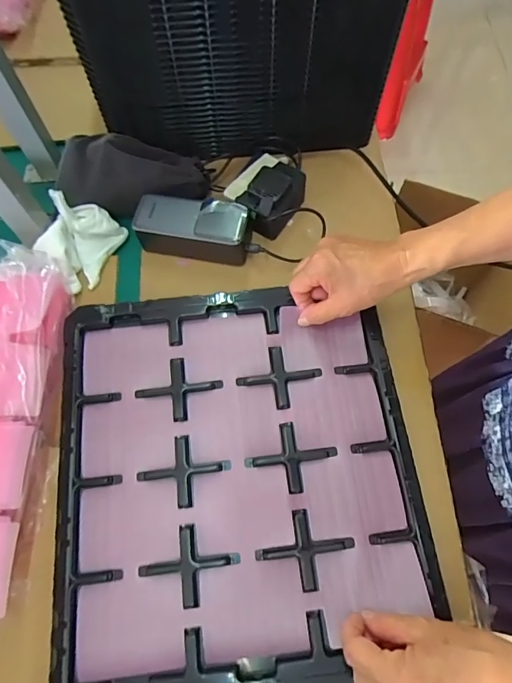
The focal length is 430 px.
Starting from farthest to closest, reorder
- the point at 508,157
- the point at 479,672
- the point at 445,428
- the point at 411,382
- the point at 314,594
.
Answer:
the point at 508,157
the point at 445,428
the point at 411,382
the point at 314,594
the point at 479,672

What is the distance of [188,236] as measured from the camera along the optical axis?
0.491m

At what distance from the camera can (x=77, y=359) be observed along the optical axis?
45.3 centimetres

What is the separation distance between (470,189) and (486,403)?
4.773 feet

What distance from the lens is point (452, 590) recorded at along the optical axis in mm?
397

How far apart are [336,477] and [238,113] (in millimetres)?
435

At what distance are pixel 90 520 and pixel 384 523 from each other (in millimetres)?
272

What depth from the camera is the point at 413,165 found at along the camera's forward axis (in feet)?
5.462

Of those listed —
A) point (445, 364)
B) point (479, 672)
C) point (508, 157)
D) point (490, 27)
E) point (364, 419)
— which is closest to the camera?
point (479, 672)

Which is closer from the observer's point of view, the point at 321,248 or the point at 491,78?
the point at 321,248

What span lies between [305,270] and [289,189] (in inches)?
4.92

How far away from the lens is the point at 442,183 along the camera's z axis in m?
1.674

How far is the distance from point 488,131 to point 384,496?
1.720m

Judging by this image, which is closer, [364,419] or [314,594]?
[314,594]

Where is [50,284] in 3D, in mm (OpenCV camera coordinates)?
(-204, -56, 429)

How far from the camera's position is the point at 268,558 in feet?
1.287

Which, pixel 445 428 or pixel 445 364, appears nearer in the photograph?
pixel 445 428

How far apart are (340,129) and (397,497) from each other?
442mm

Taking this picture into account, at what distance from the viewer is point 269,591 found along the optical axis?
38.3 cm

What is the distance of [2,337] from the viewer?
414mm

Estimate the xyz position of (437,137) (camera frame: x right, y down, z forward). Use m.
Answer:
(0.720, -0.811, 1.721)

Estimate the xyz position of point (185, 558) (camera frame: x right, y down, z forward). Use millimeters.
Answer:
(-64, 196, 392)

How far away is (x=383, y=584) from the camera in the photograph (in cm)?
38.1
